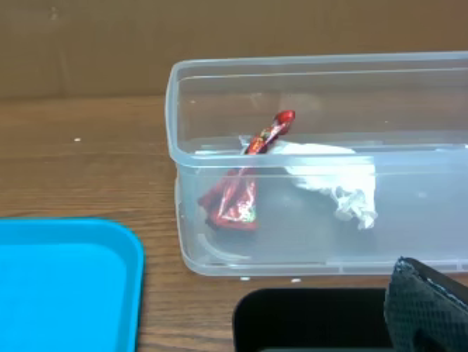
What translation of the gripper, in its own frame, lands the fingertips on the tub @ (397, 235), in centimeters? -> 16.1 cm right, then 14.1 cm down, then 18.6 cm forward
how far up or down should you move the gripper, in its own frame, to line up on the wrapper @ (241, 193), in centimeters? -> 10.1 cm down
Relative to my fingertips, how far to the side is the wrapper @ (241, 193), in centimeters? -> 4.7 cm right
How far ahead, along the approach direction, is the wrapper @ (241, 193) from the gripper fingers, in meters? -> 0.179 m
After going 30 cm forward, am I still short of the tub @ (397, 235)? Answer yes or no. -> no
